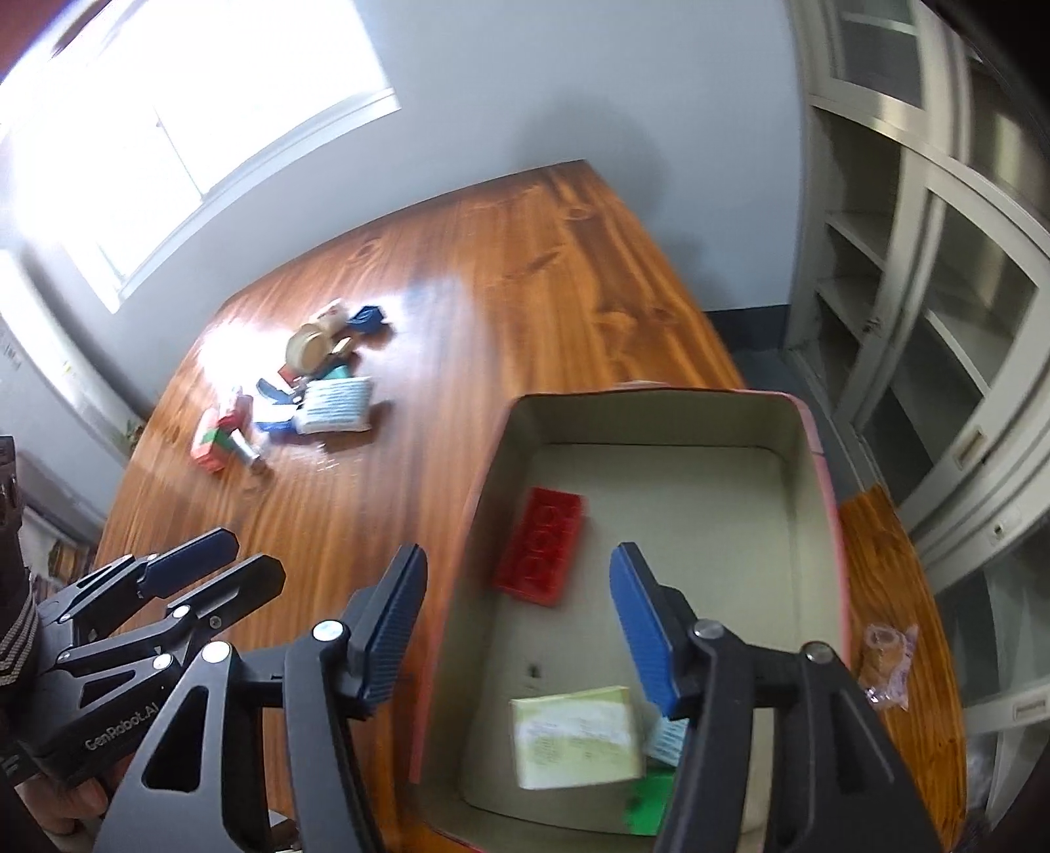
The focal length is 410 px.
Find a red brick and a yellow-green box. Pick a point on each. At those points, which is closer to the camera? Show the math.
Red brick: at (542, 555), depth: about 21.6 cm
Yellow-green box: at (575, 735), depth: about 13.7 cm
Compare the depths: 13.7 < 21.6
Closer: yellow-green box
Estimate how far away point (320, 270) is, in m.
0.662
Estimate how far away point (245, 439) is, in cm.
38.1
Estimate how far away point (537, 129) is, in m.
0.666
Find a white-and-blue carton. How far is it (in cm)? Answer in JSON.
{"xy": [667, 739], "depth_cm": 13.8}
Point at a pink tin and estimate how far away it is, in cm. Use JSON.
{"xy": [814, 460], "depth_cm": 16.7}
